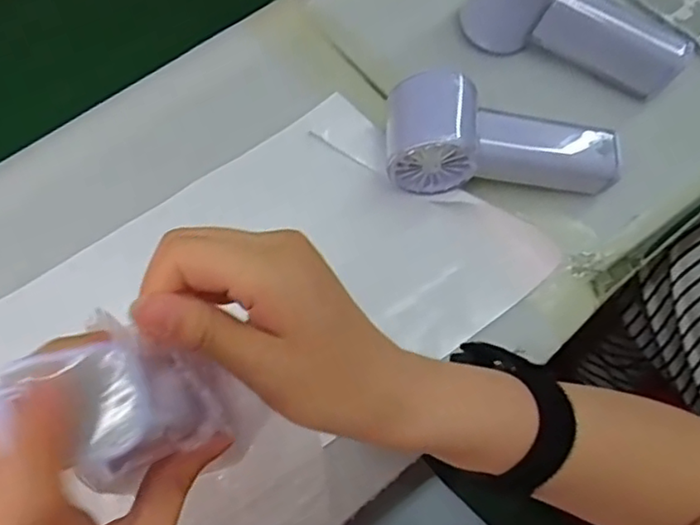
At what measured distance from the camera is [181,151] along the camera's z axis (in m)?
0.466

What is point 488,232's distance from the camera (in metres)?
0.423

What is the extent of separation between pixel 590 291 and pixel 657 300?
13.30 inches

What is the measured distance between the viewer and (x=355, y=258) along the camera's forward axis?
0.445 metres

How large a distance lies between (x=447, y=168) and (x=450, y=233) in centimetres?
4.2

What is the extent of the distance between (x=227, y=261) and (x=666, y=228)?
37.2cm

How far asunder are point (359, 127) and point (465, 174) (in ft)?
0.274

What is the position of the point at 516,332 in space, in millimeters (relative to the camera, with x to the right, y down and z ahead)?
(102, 48, 412)

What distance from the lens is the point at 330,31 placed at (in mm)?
506

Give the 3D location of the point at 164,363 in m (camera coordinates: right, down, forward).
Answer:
(-0.066, 0.036, 0.208)

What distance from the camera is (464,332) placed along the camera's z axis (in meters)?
0.408

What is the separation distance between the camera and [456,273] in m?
0.423

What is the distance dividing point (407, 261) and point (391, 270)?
12 mm

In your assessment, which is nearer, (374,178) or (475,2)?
(374,178)

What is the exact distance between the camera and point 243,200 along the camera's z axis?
0.429m

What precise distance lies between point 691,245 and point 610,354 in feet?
0.976

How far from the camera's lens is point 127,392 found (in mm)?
154

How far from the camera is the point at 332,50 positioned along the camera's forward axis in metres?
0.499

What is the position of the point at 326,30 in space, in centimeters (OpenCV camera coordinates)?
(-2.4, -17.1, 50.6)
